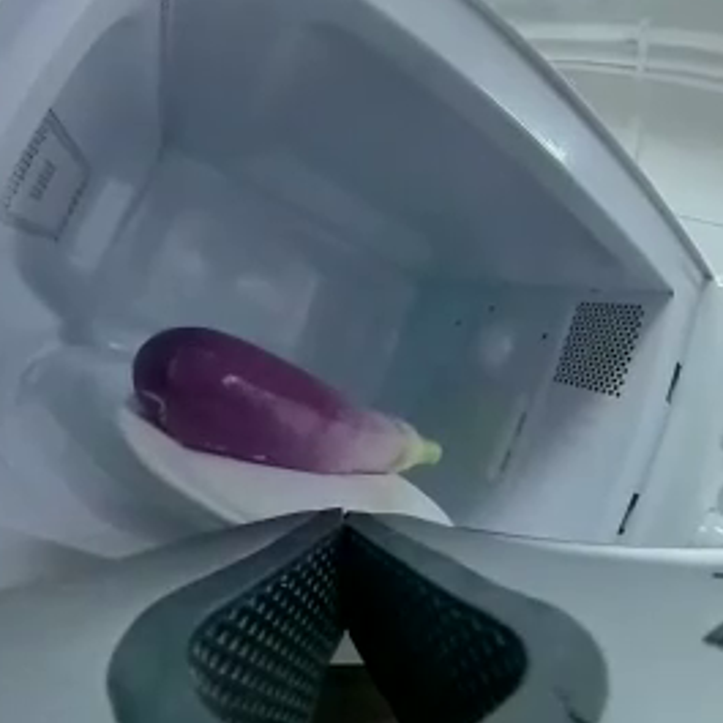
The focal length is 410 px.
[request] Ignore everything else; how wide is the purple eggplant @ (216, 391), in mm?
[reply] Just about 38 millimeters.
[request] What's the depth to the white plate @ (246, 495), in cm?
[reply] Around 13.2 centimeters.
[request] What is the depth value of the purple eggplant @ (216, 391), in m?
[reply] Depth: 0.137 meters.
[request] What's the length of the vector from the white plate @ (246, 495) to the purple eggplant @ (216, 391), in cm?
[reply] ~3.7 centimeters
